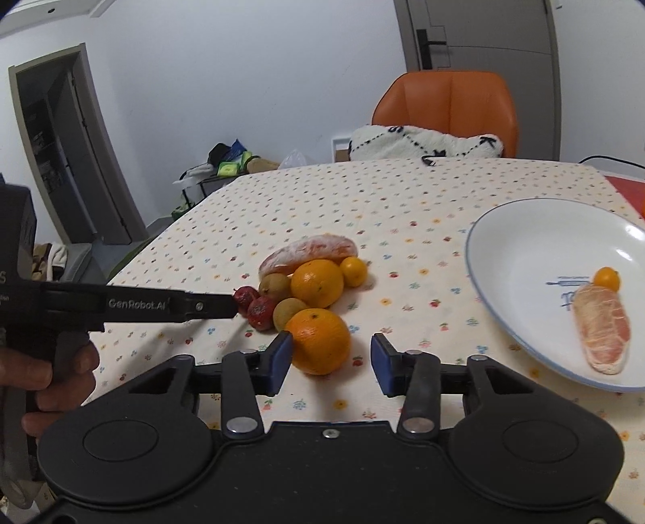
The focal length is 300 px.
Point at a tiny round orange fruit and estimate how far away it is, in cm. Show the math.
Position in the image: (354, 270)
Edges: (350, 256), (359, 285)
Size in pixels = √((359 − 350)² + (285 − 256)²) = 30 px
Physical size ≈ 2.3 cm
Depth = focal length × physical size / size in pixels = 300 × 2.3 / 30 = 23.0 cm
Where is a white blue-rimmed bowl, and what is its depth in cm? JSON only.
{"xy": [529, 252], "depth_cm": 21.8}
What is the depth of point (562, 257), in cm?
20.5
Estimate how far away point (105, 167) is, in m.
2.064
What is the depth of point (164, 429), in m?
0.049
